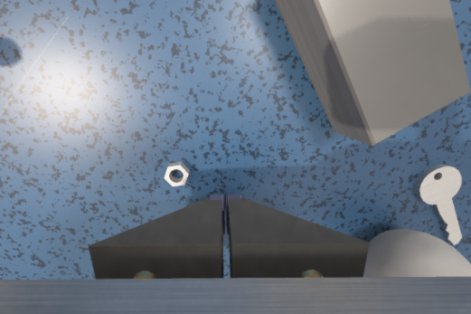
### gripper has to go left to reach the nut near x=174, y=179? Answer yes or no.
yes

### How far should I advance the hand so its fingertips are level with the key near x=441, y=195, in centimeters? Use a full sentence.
Ignoring sideways offset, the key near x=441, y=195 is ahead of the fingertips along the gripper's pointing direction by 0.5 centimeters.

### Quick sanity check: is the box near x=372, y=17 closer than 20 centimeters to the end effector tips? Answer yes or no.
yes

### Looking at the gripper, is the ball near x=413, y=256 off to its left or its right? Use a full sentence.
In this image, the ball near x=413, y=256 sits on the gripper's right.

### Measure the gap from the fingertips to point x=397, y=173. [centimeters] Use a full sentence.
Point x=397, y=173 lies roughly 8.6 centimeters from the fingertips.

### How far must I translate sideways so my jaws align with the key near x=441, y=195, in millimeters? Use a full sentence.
The side offset from the fingertips to the key near x=441, y=195 works out to 107 millimeters right.

